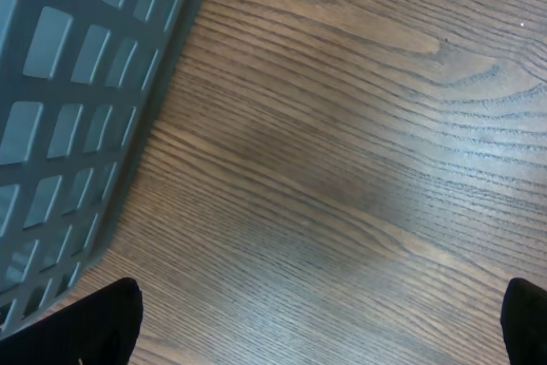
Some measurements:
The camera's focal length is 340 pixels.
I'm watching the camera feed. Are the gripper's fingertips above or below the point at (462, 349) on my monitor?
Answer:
above
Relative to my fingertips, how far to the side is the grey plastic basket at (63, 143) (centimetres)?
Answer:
left 11.8
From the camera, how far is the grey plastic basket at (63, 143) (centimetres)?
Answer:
15.9
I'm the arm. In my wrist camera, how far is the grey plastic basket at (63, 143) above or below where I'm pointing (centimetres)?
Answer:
up 1.6
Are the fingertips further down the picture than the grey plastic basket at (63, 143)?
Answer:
yes
